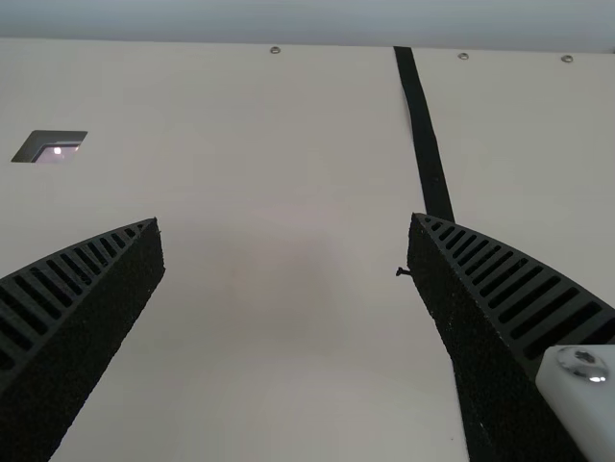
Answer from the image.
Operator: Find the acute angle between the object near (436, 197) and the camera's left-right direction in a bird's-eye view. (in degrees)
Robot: 88
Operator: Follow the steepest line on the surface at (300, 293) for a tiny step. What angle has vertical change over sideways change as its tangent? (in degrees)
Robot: 0
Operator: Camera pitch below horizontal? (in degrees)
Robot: 54
